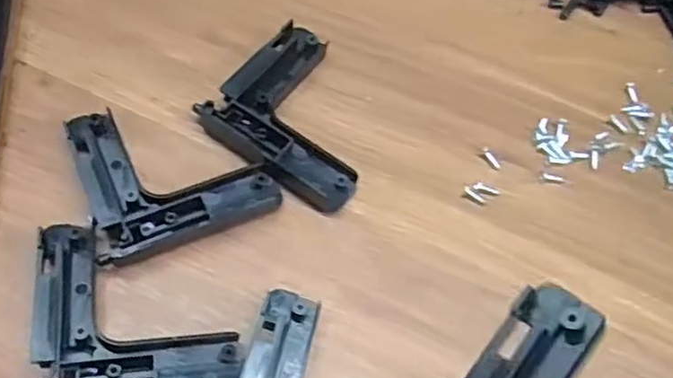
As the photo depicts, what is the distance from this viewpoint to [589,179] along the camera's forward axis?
1.057 feet

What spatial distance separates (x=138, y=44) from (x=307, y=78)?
3.35 inches

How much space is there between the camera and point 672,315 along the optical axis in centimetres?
29.5

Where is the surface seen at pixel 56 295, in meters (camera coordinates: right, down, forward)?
(-0.103, 0.039, 0.247)

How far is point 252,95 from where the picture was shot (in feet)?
1.021

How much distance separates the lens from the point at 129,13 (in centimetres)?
34.1

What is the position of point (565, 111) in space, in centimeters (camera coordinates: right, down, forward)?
(10.8, -3.7, 33.8)

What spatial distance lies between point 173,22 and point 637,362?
0.257 metres

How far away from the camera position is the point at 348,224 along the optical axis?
0.297 metres

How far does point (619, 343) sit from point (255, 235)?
6.06 inches

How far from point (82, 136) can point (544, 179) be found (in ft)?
0.672

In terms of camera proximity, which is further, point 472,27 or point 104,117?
point 472,27

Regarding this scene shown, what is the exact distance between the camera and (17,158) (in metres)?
0.290

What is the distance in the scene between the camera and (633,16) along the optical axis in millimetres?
378

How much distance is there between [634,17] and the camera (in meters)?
0.377

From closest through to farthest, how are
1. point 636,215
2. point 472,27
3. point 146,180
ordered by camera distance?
point 146,180 < point 636,215 < point 472,27

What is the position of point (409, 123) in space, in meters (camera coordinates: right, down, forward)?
(0.034, -0.031, 0.327)

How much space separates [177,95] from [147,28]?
0.153 ft

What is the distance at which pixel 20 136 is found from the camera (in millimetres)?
296

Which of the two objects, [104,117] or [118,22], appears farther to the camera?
[118,22]

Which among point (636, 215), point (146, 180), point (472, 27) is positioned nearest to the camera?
point (146, 180)

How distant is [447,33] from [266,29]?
92 millimetres

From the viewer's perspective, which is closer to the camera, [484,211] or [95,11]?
[484,211]
